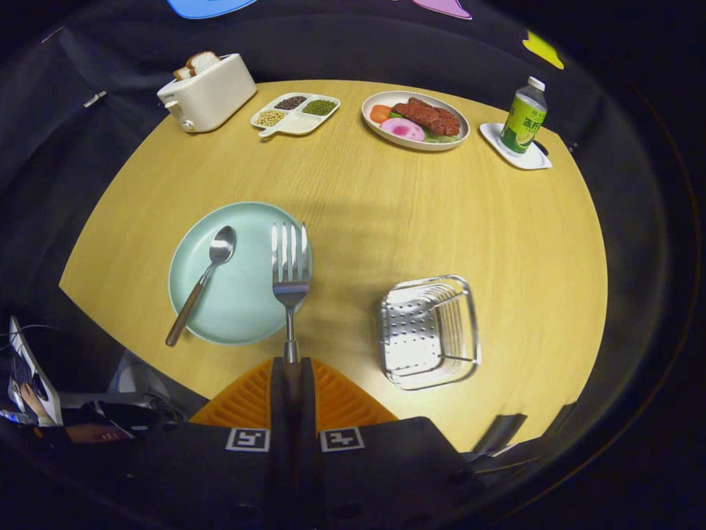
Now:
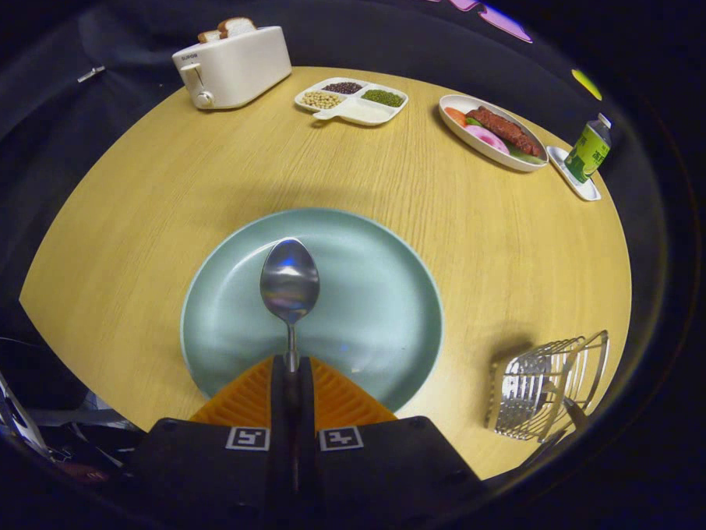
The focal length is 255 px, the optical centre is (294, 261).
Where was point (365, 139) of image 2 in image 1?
[296, 146]
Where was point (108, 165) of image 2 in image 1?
[124, 180]
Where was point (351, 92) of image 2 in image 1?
[294, 106]
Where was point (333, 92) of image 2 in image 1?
[280, 109]
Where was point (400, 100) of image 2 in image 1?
[332, 106]
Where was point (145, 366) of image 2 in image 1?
[150, 310]
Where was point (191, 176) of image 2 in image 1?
[181, 187]
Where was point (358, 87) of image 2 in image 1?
[302, 100]
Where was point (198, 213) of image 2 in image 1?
[185, 211]
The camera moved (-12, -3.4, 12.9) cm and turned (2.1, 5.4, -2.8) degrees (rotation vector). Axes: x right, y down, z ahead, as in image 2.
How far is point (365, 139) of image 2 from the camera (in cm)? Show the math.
Match in image 1: (296, 146)
Lens distortion: too large to triangulate
Estimated depth ≈ 29.3 cm
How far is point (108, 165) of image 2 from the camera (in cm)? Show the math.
Match in image 1: (124, 180)
Lens distortion: too large to triangulate
Estimated depth ≈ 38.2 cm
